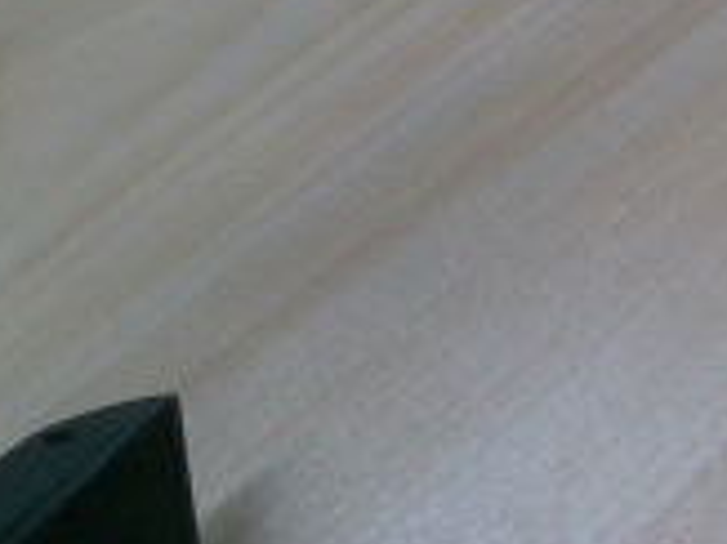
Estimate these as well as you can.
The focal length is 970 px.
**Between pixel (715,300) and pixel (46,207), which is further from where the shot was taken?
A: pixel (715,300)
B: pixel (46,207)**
B: pixel (46,207)

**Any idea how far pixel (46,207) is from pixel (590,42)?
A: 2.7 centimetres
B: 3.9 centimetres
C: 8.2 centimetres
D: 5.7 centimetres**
C: 8.2 centimetres

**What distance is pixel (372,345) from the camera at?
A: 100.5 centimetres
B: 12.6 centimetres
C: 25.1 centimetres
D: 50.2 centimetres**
B: 12.6 centimetres

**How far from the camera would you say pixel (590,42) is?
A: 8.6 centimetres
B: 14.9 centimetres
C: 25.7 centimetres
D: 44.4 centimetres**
B: 14.9 centimetres

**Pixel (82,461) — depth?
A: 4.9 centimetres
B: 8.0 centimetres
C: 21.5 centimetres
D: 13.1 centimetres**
B: 8.0 centimetres

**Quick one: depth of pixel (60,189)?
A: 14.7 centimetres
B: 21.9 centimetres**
A: 14.7 centimetres

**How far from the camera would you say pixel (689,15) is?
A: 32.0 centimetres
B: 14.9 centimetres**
B: 14.9 centimetres

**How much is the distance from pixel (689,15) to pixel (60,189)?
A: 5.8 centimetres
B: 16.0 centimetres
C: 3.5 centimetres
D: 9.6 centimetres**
D: 9.6 centimetres

